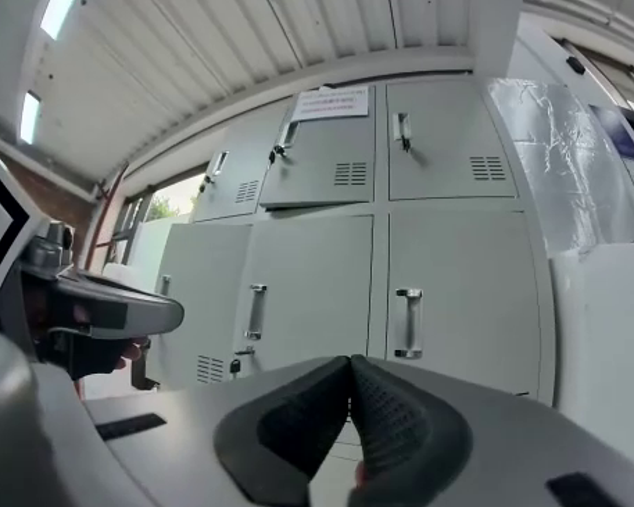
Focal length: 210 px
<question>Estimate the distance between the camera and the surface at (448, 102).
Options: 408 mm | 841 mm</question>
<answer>408 mm</answer>
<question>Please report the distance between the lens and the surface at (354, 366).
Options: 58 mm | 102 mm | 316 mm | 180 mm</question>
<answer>102 mm</answer>
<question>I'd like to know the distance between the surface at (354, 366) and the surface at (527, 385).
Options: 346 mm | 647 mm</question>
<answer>346 mm</answer>
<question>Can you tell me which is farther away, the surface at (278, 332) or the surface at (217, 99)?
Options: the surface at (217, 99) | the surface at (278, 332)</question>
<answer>the surface at (217, 99)</answer>
